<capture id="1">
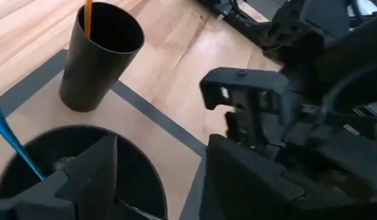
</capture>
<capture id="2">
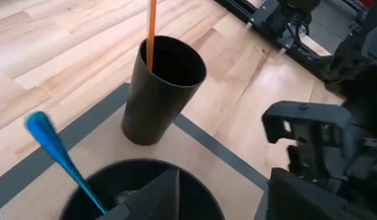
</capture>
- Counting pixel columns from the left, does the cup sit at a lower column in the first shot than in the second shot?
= yes
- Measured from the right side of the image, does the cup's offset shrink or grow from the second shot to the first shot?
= grow
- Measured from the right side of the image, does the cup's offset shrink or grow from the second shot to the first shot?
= grow
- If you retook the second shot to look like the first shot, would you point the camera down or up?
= down
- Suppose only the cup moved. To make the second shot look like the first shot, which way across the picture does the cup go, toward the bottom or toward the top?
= toward the top
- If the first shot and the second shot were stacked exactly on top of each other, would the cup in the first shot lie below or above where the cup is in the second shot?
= above
